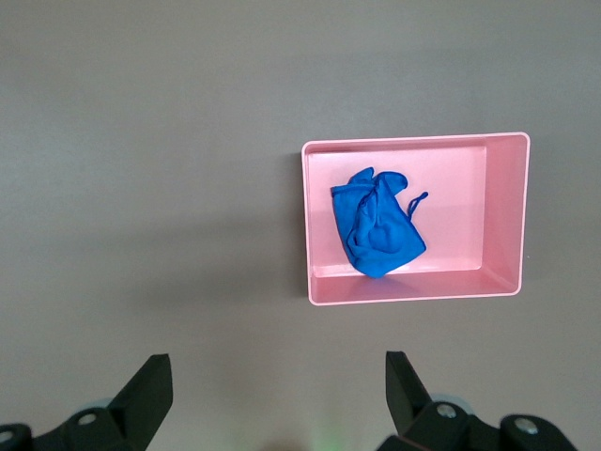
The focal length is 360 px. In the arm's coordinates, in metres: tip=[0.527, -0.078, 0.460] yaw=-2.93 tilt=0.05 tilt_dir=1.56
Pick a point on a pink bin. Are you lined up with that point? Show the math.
Pink bin: pixel (412, 292)
Going straight down, the gripper lands at: (296, 218)
Error right in the picture: about 0.180 m
Error up in the picture: about -0.109 m
Picture right, in the arm's axes = (cos(yaw), sin(yaw)) = (cos(-2.93), sin(-2.93)) = (-0.978, -0.210)
Picture up, in the arm's axes = (-sin(yaw), cos(yaw)) = (0.210, -0.978)
Move = error right * picture right + error up * picture up = 0.180 * (-0.978, -0.210) + (-0.109) * (0.210, -0.978) = (-0.199, 0.069) m
Goal = tip + move = (0.527, -0.078) + (-0.199, 0.069) = (0.328, -0.009) m
Distance to move = sqrt((-0.199)^2 + 0.069^2) = 0.211 m
Lined up (within 0.02 m)? 0.211 >= 0.02, so no
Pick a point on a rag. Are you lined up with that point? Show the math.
Rag: pixel (377, 230)
Going straight down, the gripper lands at: (296, 218)
Error right in the picture: about 0.132 m
Error up in the picture: about -0.017 m
Picture right, in the arm's axes = (cos(yaw), sin(yaw)) = (cos(-2.93), sin(-2.93)) = (-0.978, -0.210)
Picture up, in the arm's axes = (-sin(yaw), cos(yaw)) = (0.210, -0.978)
Move = error right * picture right + error up * picture up = 0.132 * (-0.978, -0.210) + (-0.017) * (0.210, -0.978) = (-0.133, -0.011) m
Goal = tip + move = (0.527, -0.078) + (-0.133, -0.011) = (0.394, -0.089) m
Distance to move = sqrt((-0.133)^2 + (-0.011)^2) = 0.133 m
Lined up (within 0.02 m)? 0.133 >= 0.02, so no
